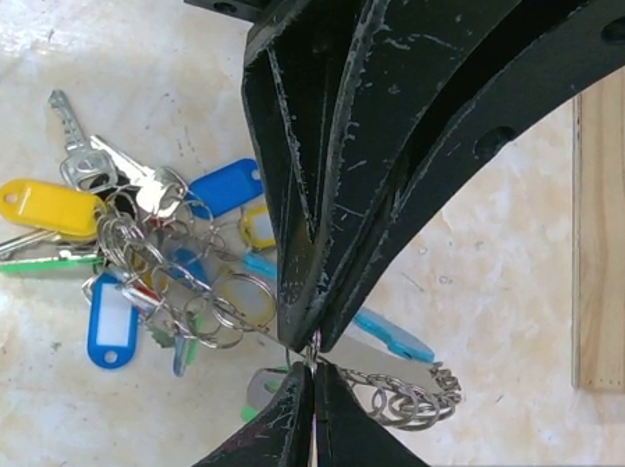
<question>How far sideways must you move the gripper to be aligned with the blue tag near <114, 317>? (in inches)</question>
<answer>4.0 in left.</answer>
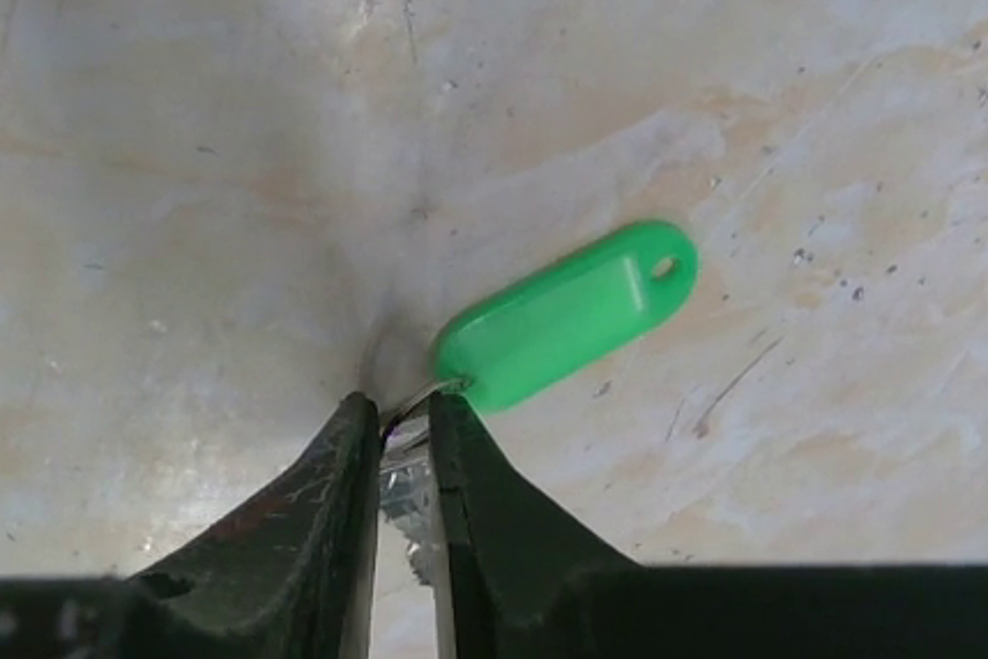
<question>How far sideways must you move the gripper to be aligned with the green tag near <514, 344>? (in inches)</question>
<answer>0.7 in right.</answer>
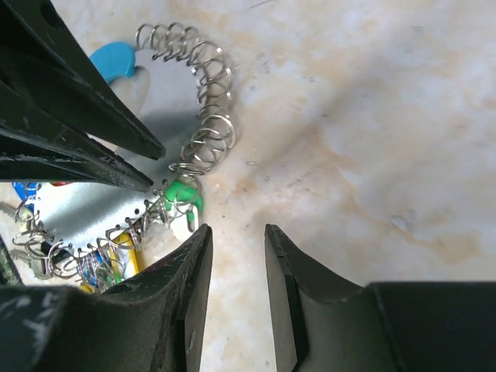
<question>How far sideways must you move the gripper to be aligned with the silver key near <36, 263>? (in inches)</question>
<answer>6.7 in left.</answer>
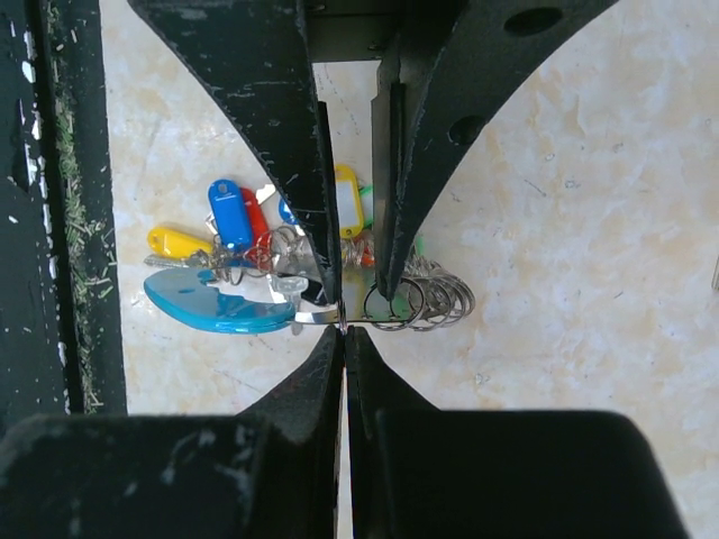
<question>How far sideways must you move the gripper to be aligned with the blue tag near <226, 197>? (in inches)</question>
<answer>3.2 in left.</answer>
